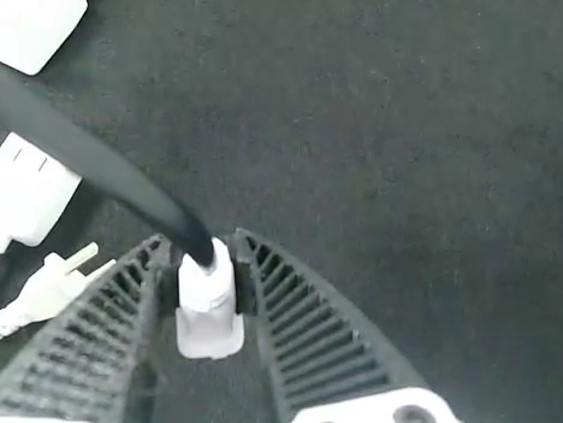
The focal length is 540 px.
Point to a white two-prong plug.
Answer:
(207,317)

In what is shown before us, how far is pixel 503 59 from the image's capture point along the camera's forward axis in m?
0.246

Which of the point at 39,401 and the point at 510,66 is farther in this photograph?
the point at 510,66

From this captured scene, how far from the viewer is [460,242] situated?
21.6cm

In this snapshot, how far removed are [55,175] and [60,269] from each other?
0.126 ft

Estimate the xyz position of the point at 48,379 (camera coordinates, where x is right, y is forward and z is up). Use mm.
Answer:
(-36, 85, -26)

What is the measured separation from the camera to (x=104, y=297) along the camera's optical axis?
10.3cm

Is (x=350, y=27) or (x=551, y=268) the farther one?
(x=350, y=27)

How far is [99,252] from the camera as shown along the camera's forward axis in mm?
213

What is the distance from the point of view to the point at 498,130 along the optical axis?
0.233 meters

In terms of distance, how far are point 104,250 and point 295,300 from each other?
12.9 centimetres

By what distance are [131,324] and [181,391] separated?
0.351ft

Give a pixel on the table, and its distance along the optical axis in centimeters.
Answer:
[442,74], 24.4 centimeters

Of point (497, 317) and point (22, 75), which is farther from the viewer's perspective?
point (22, 75)

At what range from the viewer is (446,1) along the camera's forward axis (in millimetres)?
258

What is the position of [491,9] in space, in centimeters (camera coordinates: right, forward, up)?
(9.7, 25.7, 9.4)

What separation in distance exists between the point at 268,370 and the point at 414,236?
13.7 centimetres

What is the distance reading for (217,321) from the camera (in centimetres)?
12.1

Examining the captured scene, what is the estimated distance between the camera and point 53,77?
24.4cm
